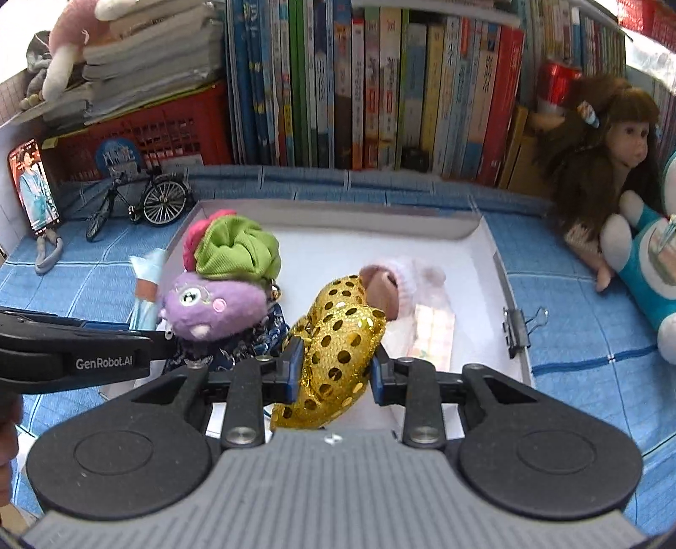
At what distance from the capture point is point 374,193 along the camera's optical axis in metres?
0.372

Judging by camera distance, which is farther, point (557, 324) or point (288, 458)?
point (557, 324)

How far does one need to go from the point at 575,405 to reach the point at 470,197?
0.908 feet

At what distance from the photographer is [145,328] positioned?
188 millimetres

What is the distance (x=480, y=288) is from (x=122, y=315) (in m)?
0.335

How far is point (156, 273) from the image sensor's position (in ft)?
0.695

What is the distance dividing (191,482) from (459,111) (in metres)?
0.441

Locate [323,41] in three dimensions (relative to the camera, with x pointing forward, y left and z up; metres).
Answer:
(0.296, 0.013, 0.267)

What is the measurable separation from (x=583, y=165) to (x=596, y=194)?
0.121ft

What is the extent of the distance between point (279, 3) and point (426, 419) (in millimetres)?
383

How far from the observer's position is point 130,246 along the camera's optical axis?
1.029 feet

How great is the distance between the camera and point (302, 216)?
317mm

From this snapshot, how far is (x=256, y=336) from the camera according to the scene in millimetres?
204

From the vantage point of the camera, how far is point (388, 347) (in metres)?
0.180

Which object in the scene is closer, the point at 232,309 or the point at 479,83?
the point at 232,309

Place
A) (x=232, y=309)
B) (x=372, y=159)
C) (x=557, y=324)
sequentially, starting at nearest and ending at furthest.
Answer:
(x=232, y=309) < (x=557, y=324) < (x=372, y=159)

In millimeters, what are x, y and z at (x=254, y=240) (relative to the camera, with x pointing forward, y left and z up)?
(220, 58, 21)

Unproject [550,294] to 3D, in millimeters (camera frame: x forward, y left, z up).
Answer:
(261, -215, -25)

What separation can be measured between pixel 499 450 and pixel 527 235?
34.7 centimetres

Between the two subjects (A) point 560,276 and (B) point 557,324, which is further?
(A) point 560,276

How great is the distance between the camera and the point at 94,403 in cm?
18.9

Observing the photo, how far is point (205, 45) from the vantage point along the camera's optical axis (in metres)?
0.257

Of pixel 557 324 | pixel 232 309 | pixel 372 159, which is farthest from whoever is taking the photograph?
pixel 372 159
